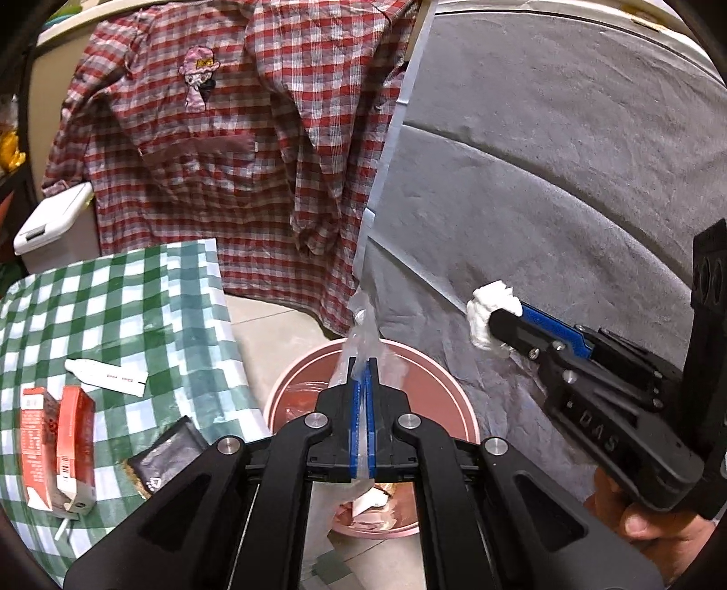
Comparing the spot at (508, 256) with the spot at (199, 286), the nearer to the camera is the spot at (508, 256).
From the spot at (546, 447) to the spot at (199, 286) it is 47.3 centimeters.
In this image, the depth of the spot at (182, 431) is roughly 18.5 centimeters.
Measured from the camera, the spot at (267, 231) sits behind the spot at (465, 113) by 35.1 centimeters.
